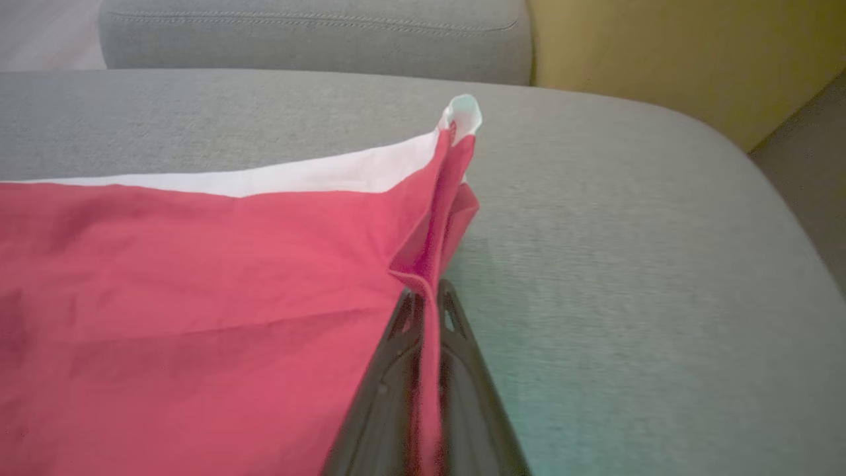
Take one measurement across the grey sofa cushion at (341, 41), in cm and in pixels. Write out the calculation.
Real size ≈ 52.8 cm
Opposite edges: (101, 41), (530, 41)
Apparent size = 530 - 101 = 429 px
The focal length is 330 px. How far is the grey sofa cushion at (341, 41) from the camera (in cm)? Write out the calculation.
Distance from the camera = focal length * real size / apparent size = 330 * 52.8 / 429 = 40.6 cm
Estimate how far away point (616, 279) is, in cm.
16.6
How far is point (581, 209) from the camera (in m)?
0.187
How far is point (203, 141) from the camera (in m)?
0.194
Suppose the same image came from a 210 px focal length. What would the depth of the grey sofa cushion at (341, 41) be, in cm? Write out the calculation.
Distance from the camera = focal length * real size / apparent size = 210 * 52.8 / 429 = 25.8 cm
